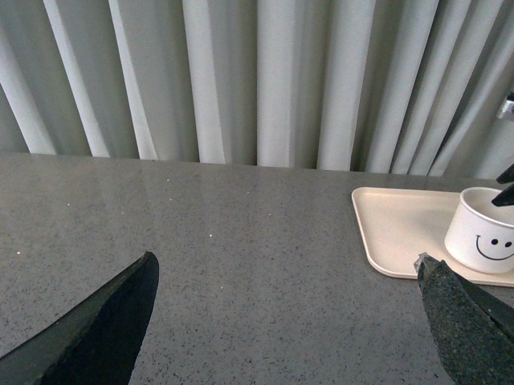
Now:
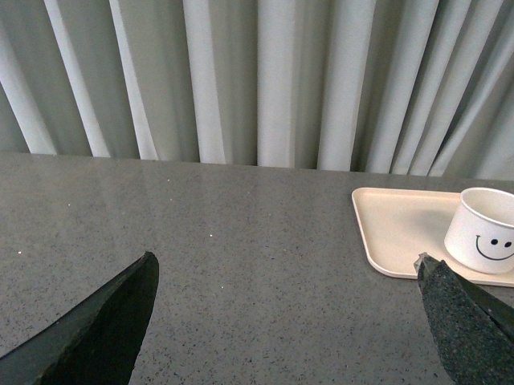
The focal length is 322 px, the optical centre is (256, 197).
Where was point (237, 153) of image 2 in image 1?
[236, 153]
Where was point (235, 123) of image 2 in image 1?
[235, 123]
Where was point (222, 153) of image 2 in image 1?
[222, 153]
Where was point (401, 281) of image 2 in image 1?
[401, 282]
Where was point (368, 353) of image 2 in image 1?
[368, 353]
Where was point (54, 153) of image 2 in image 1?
[53, 153]
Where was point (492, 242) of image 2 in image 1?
[492, 242]
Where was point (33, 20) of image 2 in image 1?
[32, 20]
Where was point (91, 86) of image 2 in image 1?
[90, 86]
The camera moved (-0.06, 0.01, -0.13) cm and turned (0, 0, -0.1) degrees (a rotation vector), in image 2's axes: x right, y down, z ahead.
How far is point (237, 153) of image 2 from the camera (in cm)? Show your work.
Match in image 1: (236, 153)
Lens distortion: small
With the camera's turn undone = (236, 153) rotated by (0, 0, 0.1) degrees = (236, 153)
Shift in x = 236 - 237 = -1 px, too small to triangulate
Depth ≈ 71.4 cm
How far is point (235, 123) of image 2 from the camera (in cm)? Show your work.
Match in image 1: (235, 123)
Lens distortion: small
With the camera's turn undone = (235, 123) rotated by (0, 0, 0.1) degrees = (235, 123)
Shift in x = 235 - 235 = 0 px, too small to triangulate
Depth ≈ 67.2 cm
